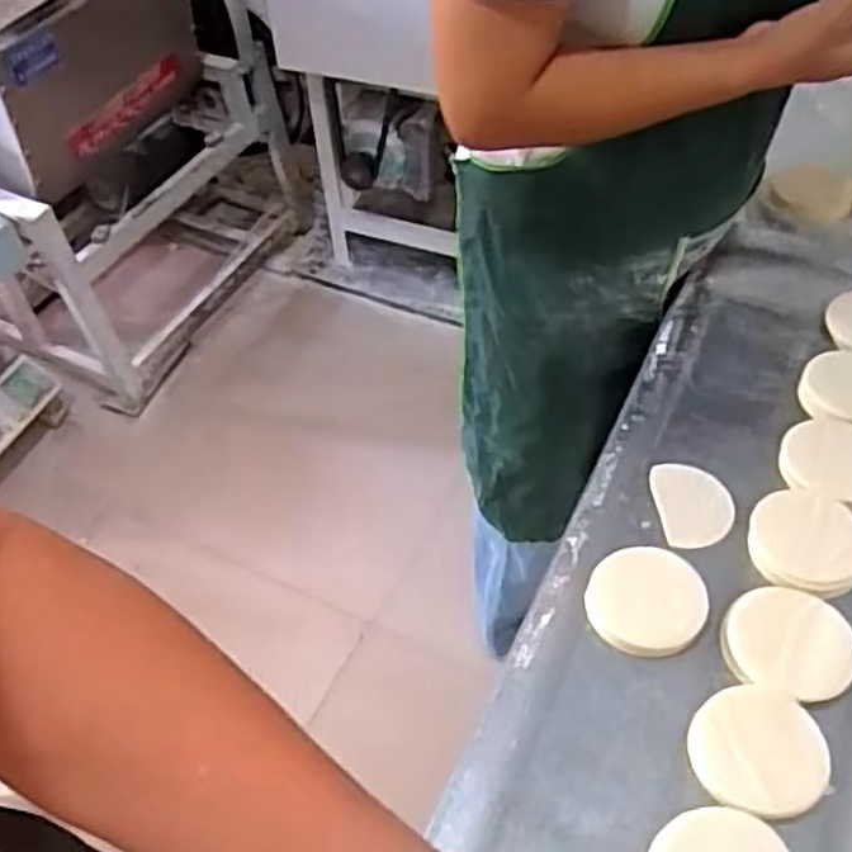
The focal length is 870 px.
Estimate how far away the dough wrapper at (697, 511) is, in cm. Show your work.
Endpoints: (655, 506), (734, 506)
Physical size: about 6.8 cm
Size in the image = 734 - 655 = 79 px
Depth = focal length * physical size / size in the image = 870 * 6.8 / 79 = 74.9 cm
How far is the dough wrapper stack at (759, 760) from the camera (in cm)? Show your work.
Endpoints: (687, 752), (830, 752)
Physical size: about 9.7 cm
Size in the image = 830 - 687 = 143 px
Depth = focal length * physical size / size in the image = 870 * 9.7 / 143 = 59.0 cm
